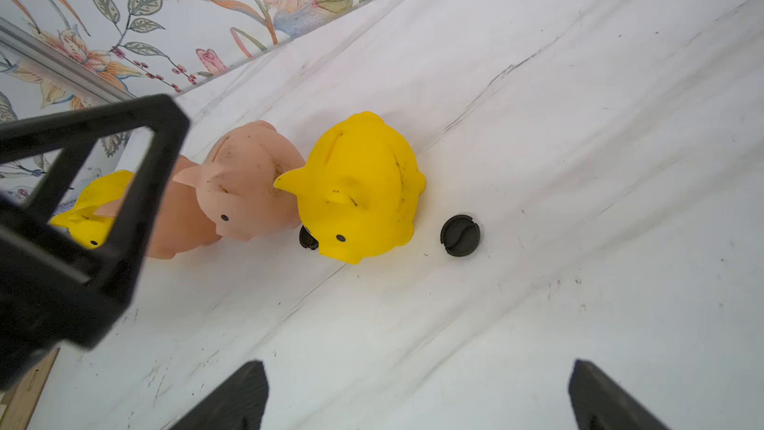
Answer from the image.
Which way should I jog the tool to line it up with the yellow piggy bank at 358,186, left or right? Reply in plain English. Confirmed: left.
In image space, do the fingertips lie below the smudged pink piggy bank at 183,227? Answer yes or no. Yes.
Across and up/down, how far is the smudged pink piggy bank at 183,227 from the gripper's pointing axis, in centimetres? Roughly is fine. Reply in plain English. You'd move 27 cm left and 10 cm down.
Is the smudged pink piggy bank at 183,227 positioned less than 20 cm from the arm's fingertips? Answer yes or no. No.
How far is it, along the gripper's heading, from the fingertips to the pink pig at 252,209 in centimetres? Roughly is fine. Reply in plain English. It's 21 cm.
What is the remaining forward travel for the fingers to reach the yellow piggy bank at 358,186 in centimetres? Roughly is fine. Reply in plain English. Approx. 14 cm.
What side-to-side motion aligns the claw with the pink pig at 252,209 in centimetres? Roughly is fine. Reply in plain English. That's 16 cm left.
